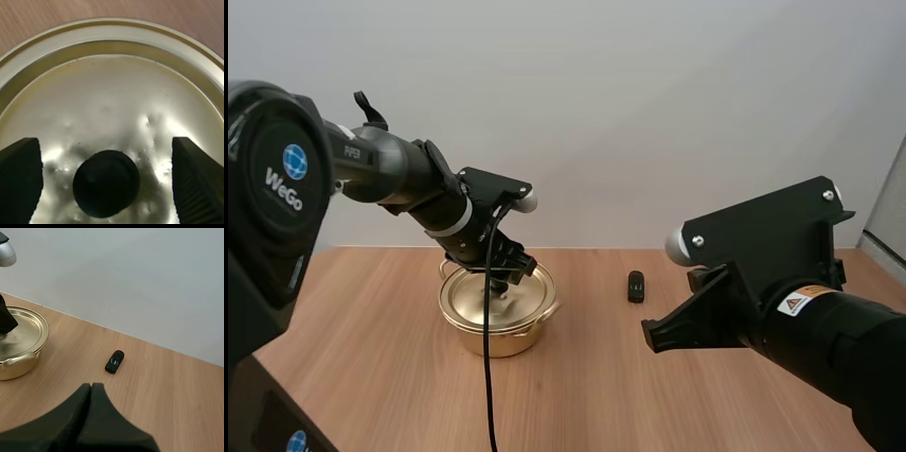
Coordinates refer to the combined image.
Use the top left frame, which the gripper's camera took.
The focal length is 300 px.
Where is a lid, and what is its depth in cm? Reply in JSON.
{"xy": [117, 82], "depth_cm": 16.1}
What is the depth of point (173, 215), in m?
0.138
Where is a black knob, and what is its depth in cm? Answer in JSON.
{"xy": [106, 182], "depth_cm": 11.5}
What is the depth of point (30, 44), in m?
0.160
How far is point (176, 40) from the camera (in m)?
0.162
